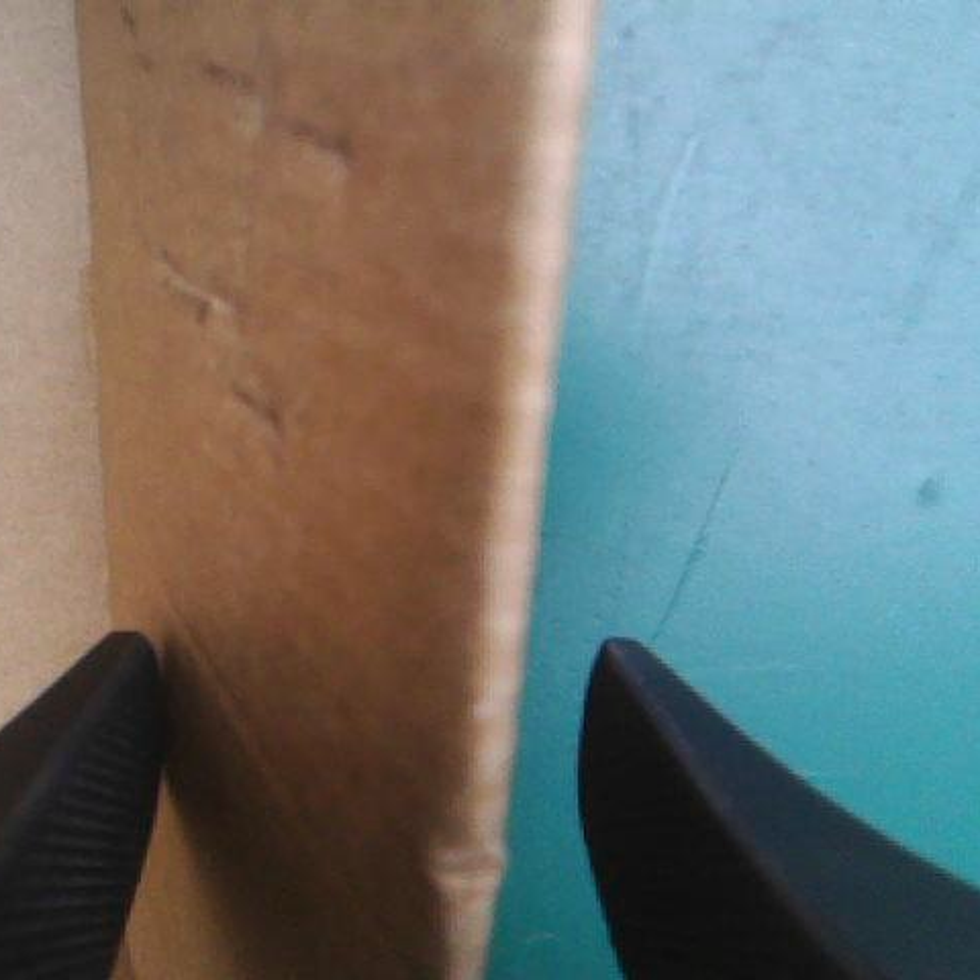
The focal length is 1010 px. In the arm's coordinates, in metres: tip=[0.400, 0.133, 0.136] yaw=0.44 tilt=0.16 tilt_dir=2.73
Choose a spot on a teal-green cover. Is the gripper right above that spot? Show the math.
Teal-green cover: at (782, 499)
Spot straight below the gripper: (397, 562)
Error right in the picture ≈ 0.061 m
Error up in the picture ≈ 0.013 m
Picture right, in the arm's axes = (cos(yaw), sin(yaw)) = (cos(0.44), sin(0.44)) = (0.905, 0.426)
Picture up, in the arm's axes = (-sin(yaw), cos(yaw)) = (-0.426, 0.905)
Move = error right · picture right + error up · picture up = 0.061 · (0.905, 0.426) + 0.013 · (-0.426, 0.905) = (0.050, 0.038) m
Goal = tip + move = (0.400, 0.133) + (0.050, 0.038) = (0.450, 0.171) m
Distance to move = √(0.050² + 0.038²) = 0.063 m
Lined up (within 0.02 m)? 0.063 ≥ 0.02, so no
